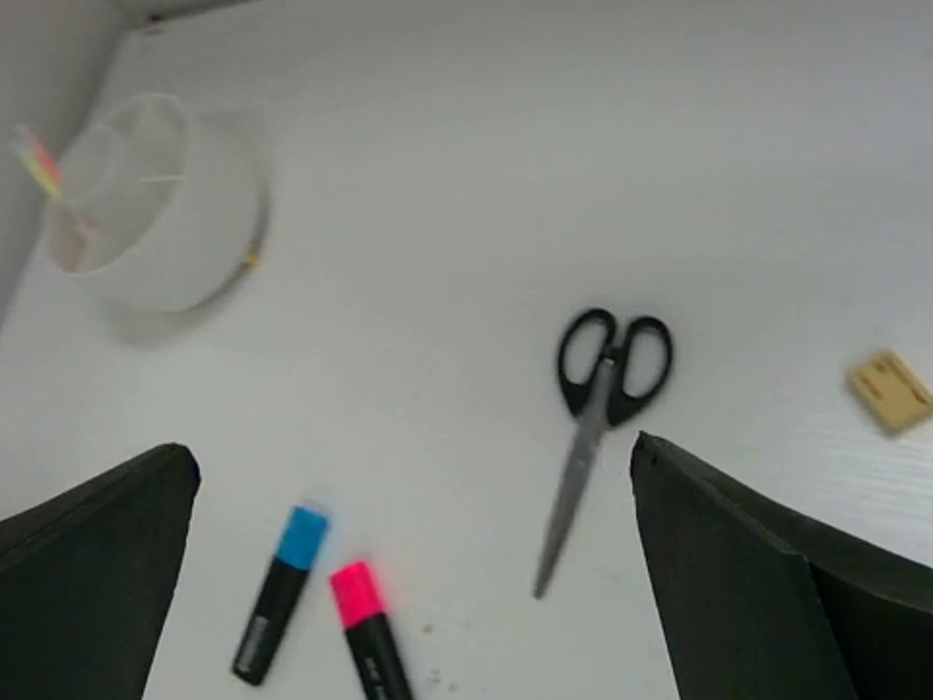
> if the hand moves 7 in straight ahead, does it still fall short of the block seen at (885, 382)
No
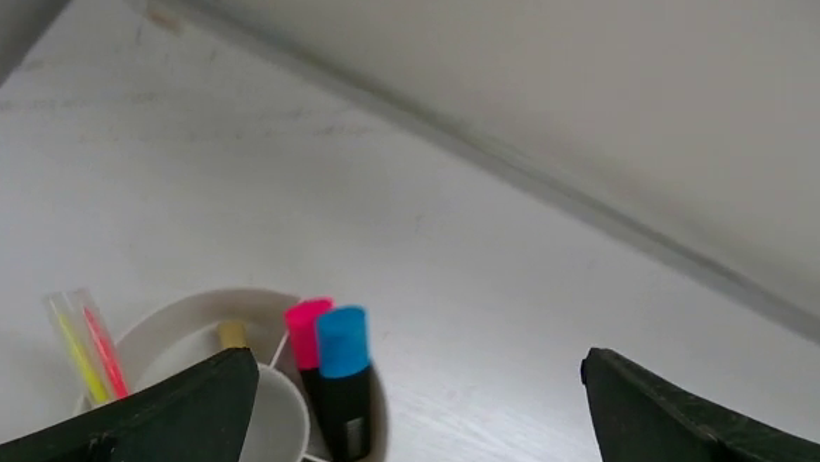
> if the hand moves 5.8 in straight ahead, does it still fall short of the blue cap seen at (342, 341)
No
